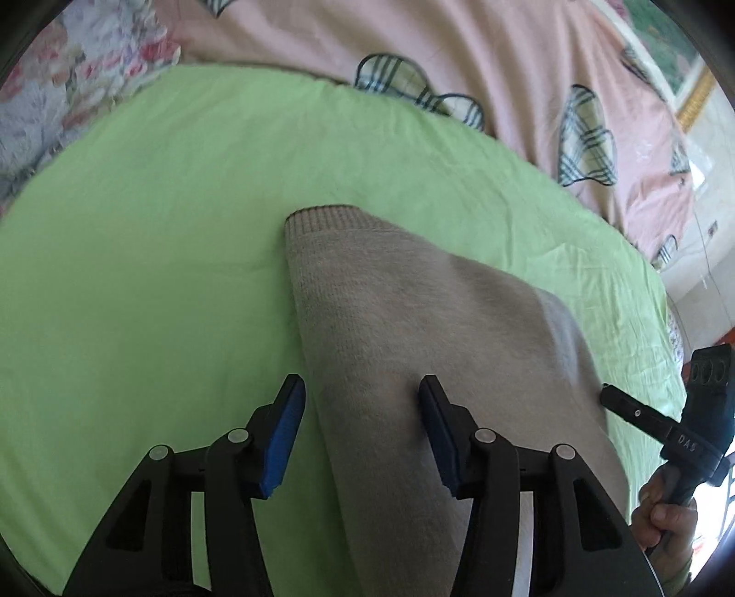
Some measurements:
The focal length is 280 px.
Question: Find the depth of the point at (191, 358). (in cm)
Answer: ~13.1 centimetres

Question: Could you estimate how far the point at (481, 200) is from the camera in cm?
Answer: ~27.9 centimetres

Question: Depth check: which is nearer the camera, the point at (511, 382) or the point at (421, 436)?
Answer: the point at (421, 436)

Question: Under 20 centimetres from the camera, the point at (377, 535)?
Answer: yes

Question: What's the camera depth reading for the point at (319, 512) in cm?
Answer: ~11.7 centimetres

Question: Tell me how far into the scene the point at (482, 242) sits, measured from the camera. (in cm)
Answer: ~25.0 centimetres

